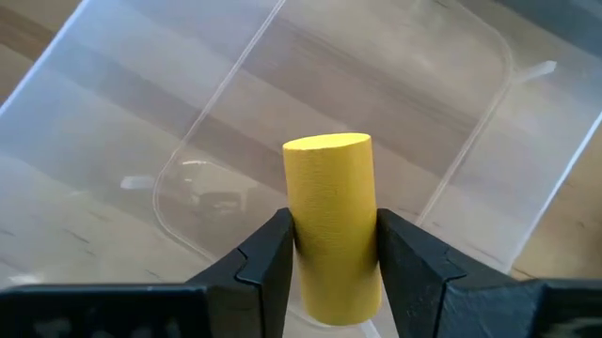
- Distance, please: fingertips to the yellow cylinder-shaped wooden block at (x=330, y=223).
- 1.4 centimetres.
